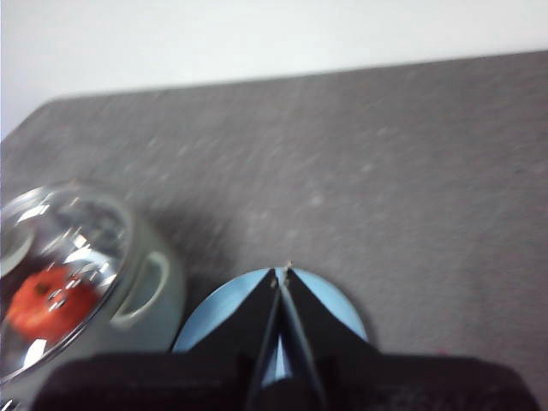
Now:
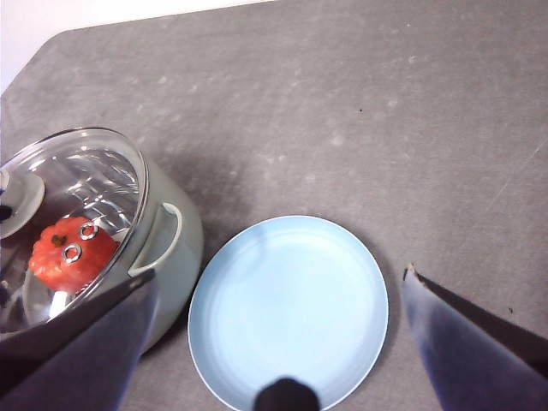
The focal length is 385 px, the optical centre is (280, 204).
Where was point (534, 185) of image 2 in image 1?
[498, 243]
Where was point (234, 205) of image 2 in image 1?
[218, 257]
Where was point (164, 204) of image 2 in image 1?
[149, 256]
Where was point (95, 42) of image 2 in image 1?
[88, 108]
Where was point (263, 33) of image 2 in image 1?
[248, 105]
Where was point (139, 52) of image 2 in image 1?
[131, 118]
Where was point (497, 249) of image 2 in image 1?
[469, 302]
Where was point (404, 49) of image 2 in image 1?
[376, 122]
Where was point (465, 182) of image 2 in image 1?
[436, 240]
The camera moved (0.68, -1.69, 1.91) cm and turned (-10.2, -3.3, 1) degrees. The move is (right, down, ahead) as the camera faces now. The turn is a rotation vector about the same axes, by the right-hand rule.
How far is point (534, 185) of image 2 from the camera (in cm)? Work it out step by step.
Same point in image 1: (498, 243)
Lens distortion: small
Corrected for the turn = (498, 243) rotated by (10.2, 3.3, -1) degrees = (528, 170)
Shift in y = 170 - 185 = -15 px
Pixels from centre = 170 - 204 = -34 px
Depth = (focal length * move down - pixels from centre * move ahead) / shift = (385 * (-1.69) - (-34) * 1.91) / (-15) = (-650.65 - (-64.94)) / (-15) = -585.71 / (-15) = 39.0 cm
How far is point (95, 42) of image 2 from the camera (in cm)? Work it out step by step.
Same point in image 1: (88, 108)
Lens distortion: small
Corrected for the turn = (88, 108) rotated by (10.2, 3.3, -1) degrees = (102, 38)
Shift in x = 102 - 95 = 7 px, too small to triangulate
Estimated depth ≈ 84.7 cm
